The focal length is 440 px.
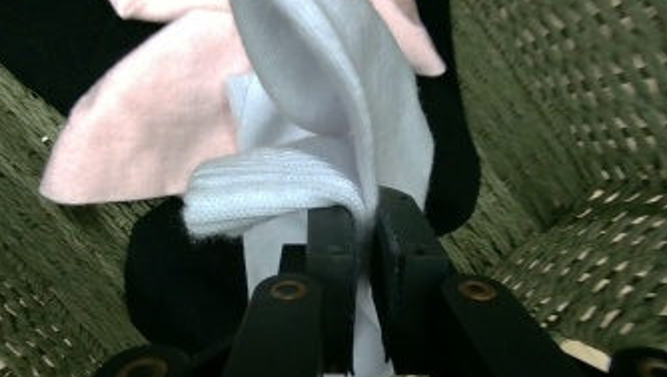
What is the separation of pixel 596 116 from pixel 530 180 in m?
0.044

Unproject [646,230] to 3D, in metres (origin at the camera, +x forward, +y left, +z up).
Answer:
(0.179, -0.127, -0.017)

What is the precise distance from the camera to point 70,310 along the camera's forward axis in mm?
199

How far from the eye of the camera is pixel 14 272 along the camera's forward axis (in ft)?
0.623

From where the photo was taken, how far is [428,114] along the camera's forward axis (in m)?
0.211

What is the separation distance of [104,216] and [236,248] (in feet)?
0.208

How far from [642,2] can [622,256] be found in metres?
0.094

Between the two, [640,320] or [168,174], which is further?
[168,174]

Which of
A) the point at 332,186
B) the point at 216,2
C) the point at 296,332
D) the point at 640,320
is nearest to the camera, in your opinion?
the point at 296,332

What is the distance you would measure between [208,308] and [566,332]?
0.493 feet

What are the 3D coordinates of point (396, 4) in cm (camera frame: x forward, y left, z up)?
(18.9, -2.7, 7.9)

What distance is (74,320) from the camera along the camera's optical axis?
199 millimetres

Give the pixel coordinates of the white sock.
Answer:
[326,126]

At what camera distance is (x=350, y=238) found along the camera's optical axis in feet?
0.279

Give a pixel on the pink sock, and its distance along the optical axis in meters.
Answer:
(124, 136), 0.167 meters

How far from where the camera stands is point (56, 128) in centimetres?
19.3

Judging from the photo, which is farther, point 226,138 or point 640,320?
point 226,138

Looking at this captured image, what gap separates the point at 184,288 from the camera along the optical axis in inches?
7.77

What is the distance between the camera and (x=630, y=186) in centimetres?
20.9
